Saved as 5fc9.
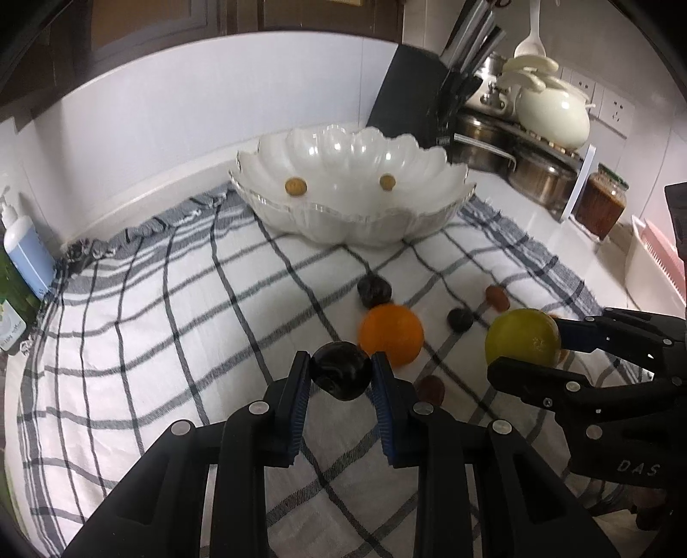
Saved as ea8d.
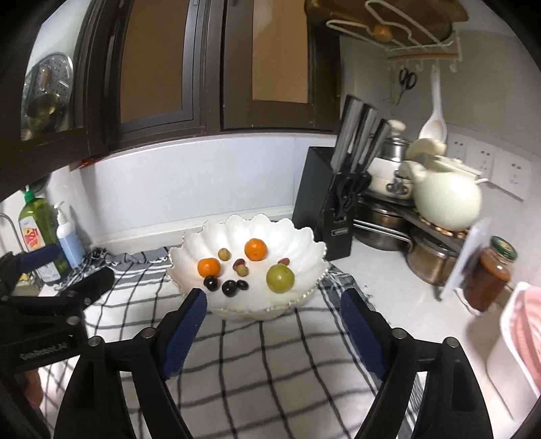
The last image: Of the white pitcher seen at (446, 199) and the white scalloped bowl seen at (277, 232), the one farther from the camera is the white scalloped bowl.
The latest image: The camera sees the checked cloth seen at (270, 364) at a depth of 23.9 cm.
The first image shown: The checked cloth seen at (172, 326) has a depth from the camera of 19.8 cm.
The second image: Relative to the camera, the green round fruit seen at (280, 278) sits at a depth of 33.4 cm.
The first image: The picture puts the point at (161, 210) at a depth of 31.5 cm.
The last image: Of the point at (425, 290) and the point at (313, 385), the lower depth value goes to the point at (313, 385).
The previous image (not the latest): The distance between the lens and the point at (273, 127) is 37.0 cm.
